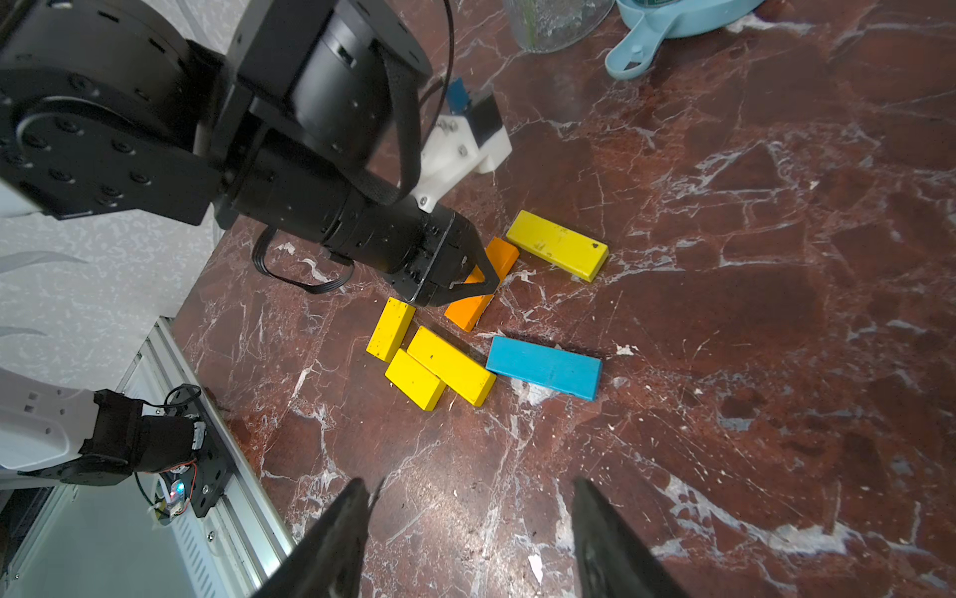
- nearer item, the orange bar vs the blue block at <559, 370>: the blue block
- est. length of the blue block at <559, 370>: 89 millimetres
